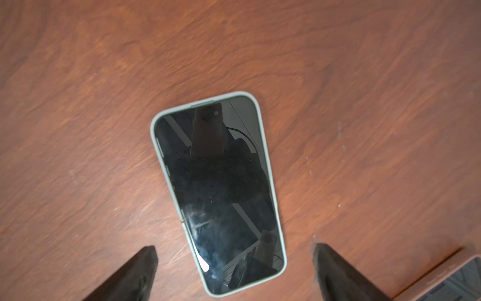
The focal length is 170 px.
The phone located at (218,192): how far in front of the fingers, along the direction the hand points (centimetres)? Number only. 4.2
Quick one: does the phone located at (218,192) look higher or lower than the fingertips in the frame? higher
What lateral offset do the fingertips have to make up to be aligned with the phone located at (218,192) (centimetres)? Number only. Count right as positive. -1.4
